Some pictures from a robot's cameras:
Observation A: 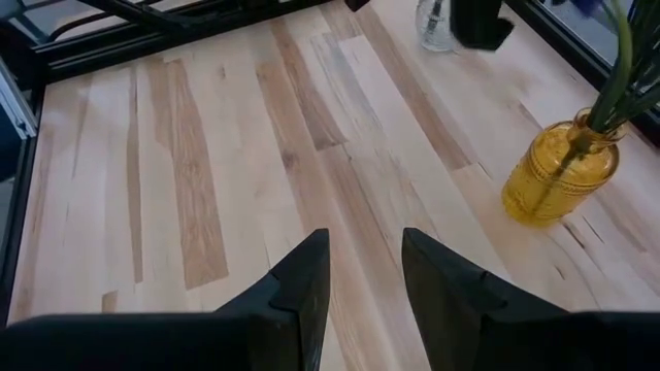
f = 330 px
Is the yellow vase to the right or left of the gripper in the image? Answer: right
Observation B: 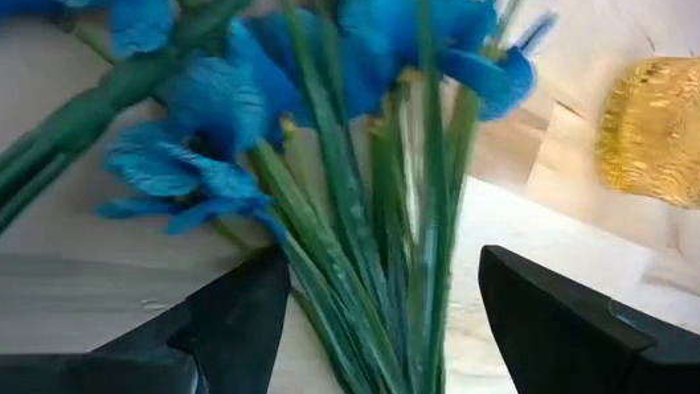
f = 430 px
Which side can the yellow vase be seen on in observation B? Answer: right
